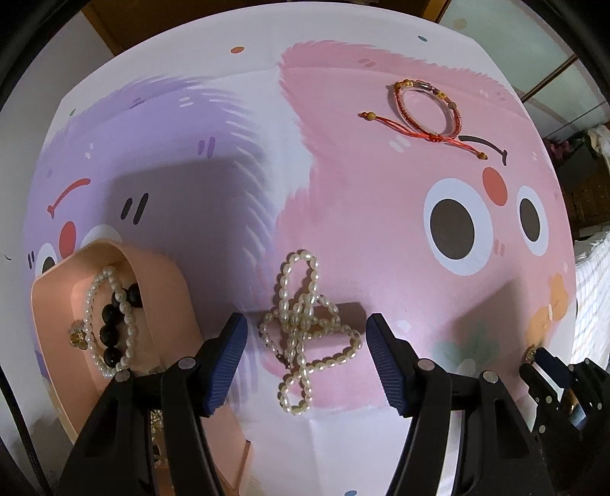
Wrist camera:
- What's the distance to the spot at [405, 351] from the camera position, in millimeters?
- I'd estimate 83 mm.
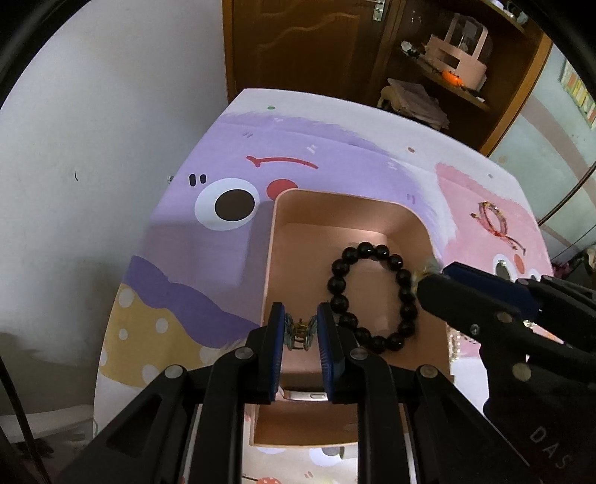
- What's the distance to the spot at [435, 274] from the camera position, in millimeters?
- I'd estimate 93 mm.
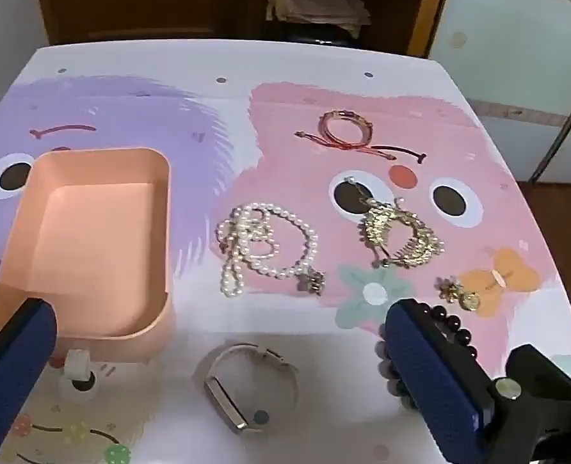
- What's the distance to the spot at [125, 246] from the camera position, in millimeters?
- I'd estimate 311 mm.
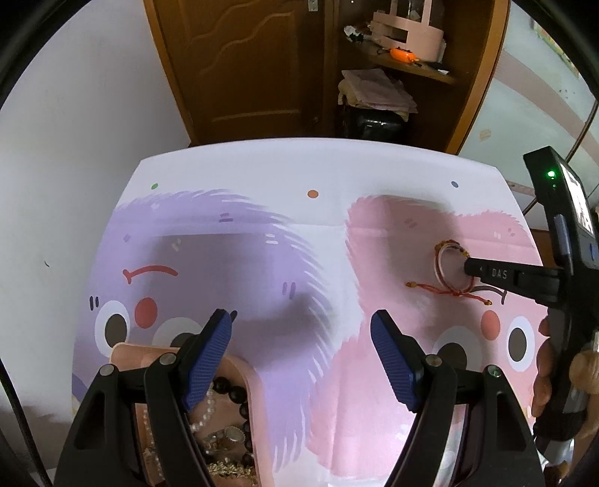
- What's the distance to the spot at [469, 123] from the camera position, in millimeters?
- I'd estimate 485 mm.
